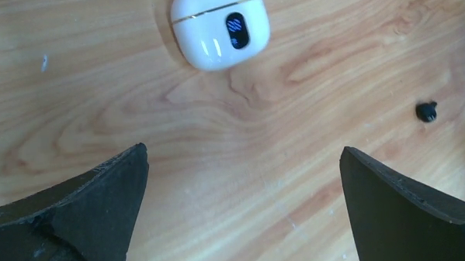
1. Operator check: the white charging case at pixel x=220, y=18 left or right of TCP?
Left, no doubt.
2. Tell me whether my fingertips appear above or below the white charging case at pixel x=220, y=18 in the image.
In the image, the fingertips are below the white charging case at pixel x=220, y=18.
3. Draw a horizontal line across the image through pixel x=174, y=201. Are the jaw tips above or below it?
The jaw tips appear above pixel x=174, y=201 in the image.
